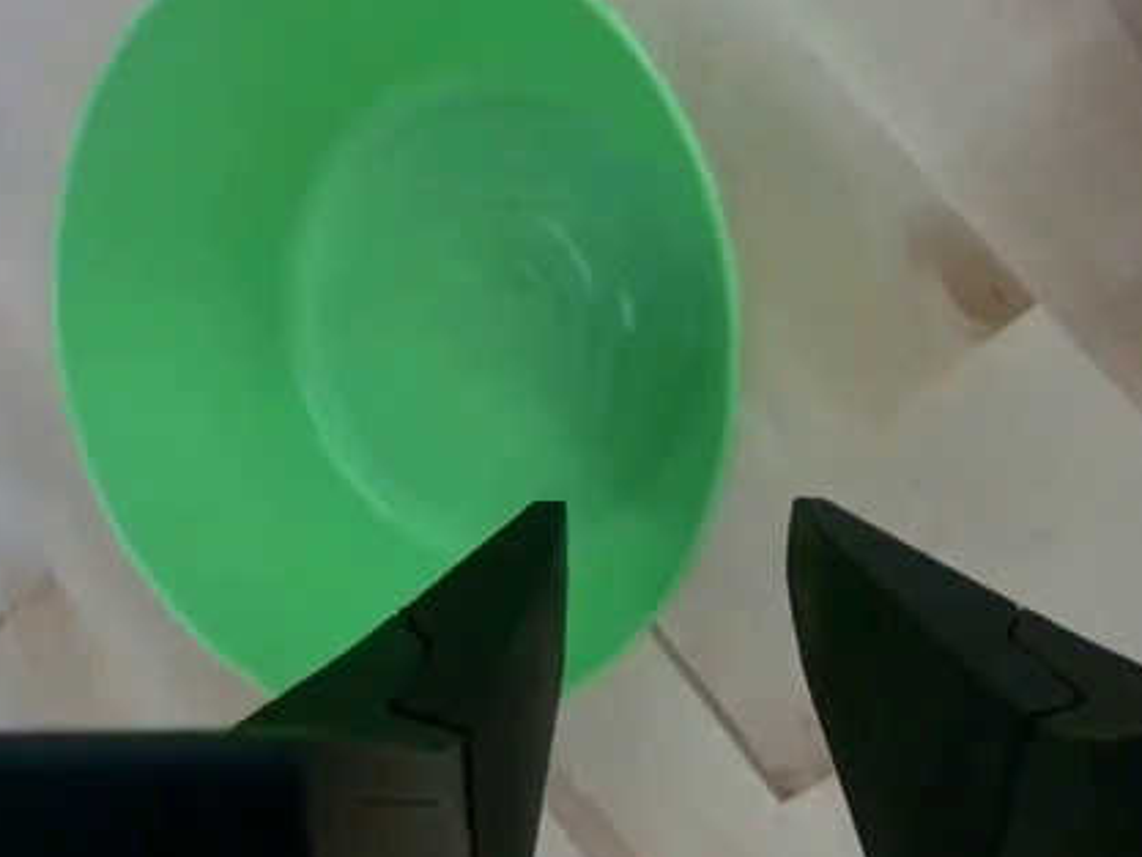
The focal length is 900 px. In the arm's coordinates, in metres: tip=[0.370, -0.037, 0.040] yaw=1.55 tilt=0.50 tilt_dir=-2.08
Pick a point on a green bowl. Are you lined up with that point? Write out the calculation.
Green bowl: pixel (398, 316)
Where the gripper would land: (794, 474)
Gap right in the picture ≈ -0.079 m
Gap up in the picture ≈ 0.025 m
Picture right, in the arm's axes = (cos(yaw), sin(yaw)) = (cos(1.55), sin(1.55)) = (0.021, 1.000)
Picture up, in the arm's axes = (-sin(yaw), cos(yaw)) = (-1.000, 0.021)
Move = gap right × picture right + gap up × picture up = -0.079 × (0.021, 1.000) + 0.025 × (-1.000, 0.021) = (-0.027, -0.078) m
Target = tip + move = (0.370, -0.037) + (-0.027, -0.078) = (0.343, -0.115) m
Length of the move = √((-0.027)² + (-0.078)²) = 0.083 m
Lined up (within 0.02 m)? 0.083 ≥ 0.02, so no
